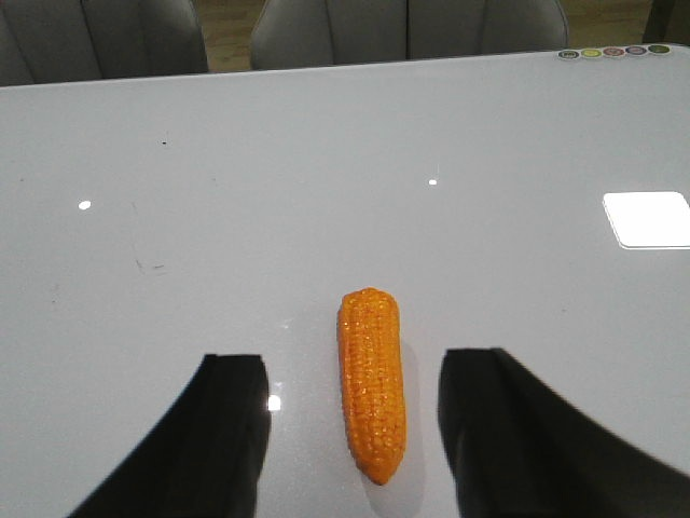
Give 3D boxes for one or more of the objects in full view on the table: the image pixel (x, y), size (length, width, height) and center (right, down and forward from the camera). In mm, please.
- orange toy carrot: [368, 323]; [126, 42, 44]; [19, 84, 361] mm

